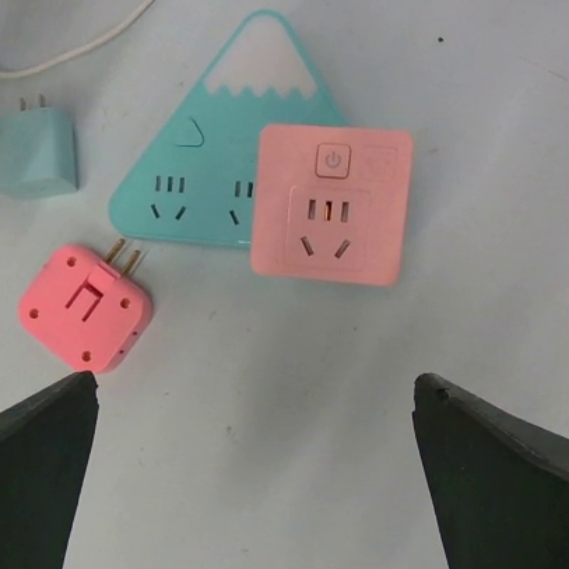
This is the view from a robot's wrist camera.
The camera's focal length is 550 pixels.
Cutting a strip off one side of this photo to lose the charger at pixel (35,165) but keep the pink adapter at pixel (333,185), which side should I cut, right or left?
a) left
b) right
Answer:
a) left
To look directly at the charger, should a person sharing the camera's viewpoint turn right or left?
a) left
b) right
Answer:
a) left
